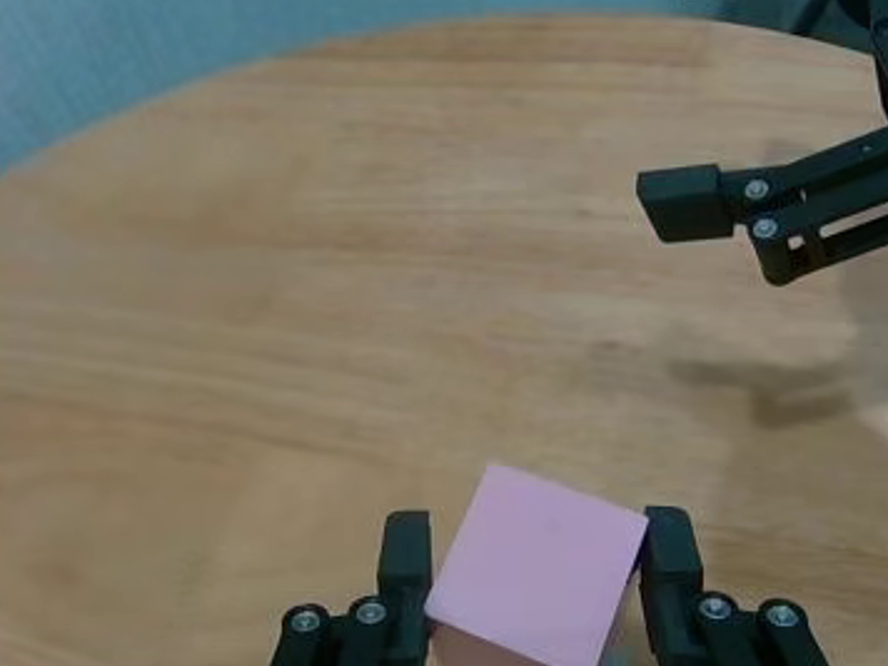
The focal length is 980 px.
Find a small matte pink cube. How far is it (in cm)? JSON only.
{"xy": [532, 577], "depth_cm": 16.3}
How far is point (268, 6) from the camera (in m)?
0.58
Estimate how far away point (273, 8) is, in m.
0.59
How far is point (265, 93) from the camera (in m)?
0.44
